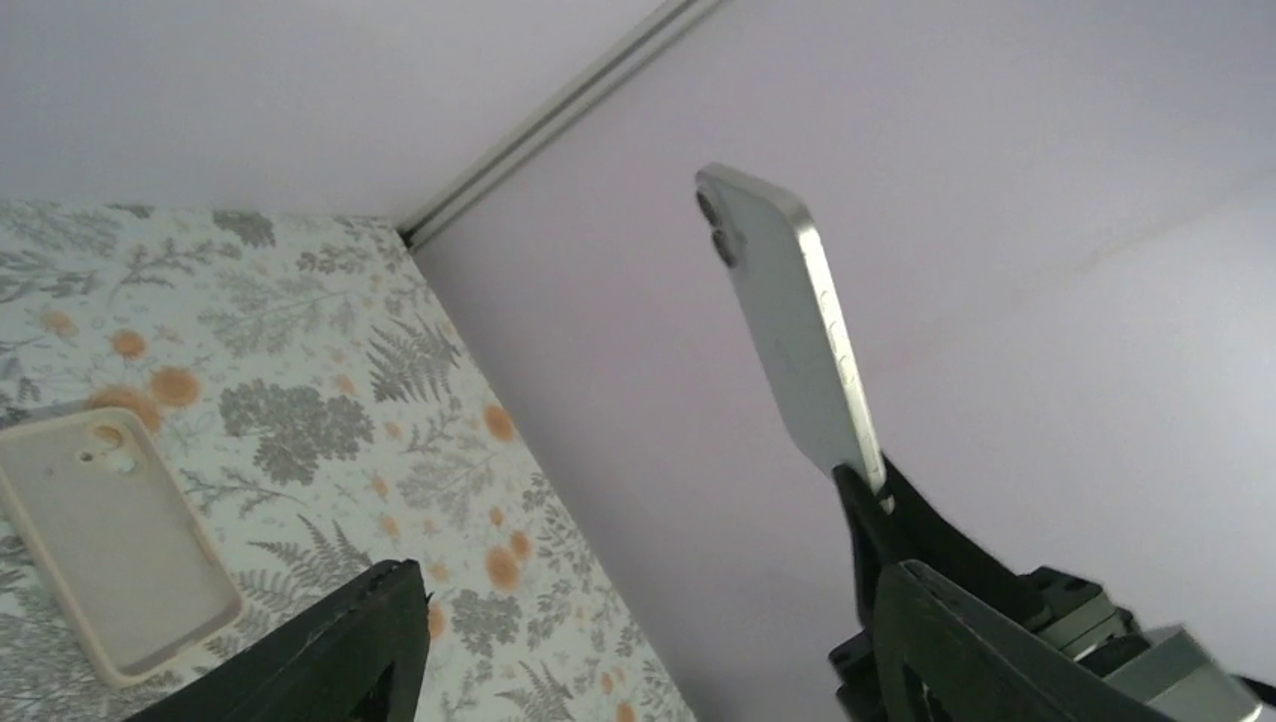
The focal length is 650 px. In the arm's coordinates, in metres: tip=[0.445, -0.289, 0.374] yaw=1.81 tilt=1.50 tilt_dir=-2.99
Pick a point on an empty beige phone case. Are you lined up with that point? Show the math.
Empty beige phone case: at (113, 542)
Where the gripper would land if lowered straight down: below the picture
Offset right in the picture ≈ -0.034 m
Offset up in the picture ≈ 0.186 m
Picture right, in the arm's axes = (cos(yaw), sin(yaw)) = (cos(1.81), sin(1.81)) = (-0.237, 0.972)
Picture up, in the arm's axes = (-sin(yaw), cos(yaw)) = (-0.972, -0.237)
Move = offset right × picture right + offset up × picture up = -0.034 × (-0.237, 0.972) + 0.186 × (-0.972, -0.237) = (-0.173, -0.077) m
Goal = tip + move = (0.445, -0.289) + (-0.173, -0.077) = (0.272, -0.366) m
Distance to move = √((-0.173)² + (-0.077)²) = 0.189 m
Lined up (within 0.02 m)? 0.189 ≥ 0.02, so no
